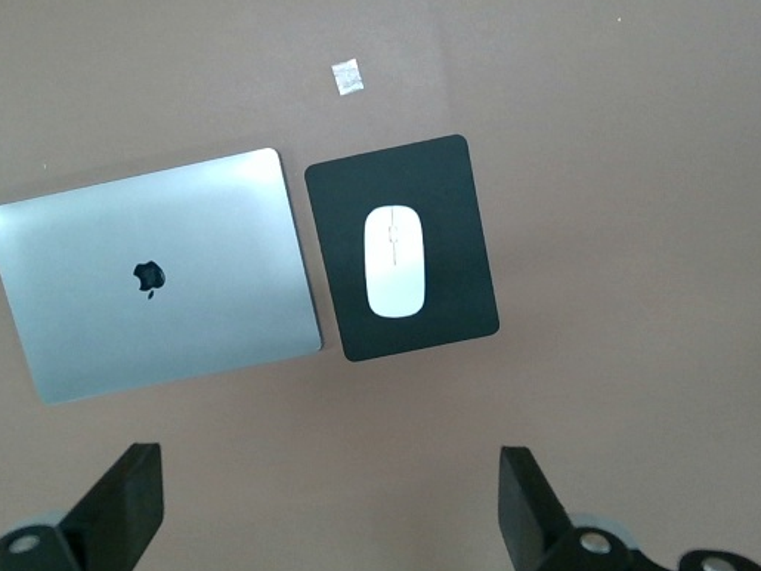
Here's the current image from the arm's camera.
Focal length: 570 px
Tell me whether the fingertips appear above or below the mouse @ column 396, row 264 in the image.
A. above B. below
B
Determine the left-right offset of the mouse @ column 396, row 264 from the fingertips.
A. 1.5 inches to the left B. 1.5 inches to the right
B
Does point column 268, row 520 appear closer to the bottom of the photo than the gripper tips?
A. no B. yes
B
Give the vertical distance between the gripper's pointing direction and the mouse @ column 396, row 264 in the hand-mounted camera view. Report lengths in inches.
0.2 inches up
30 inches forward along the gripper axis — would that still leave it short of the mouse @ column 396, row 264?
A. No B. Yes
A
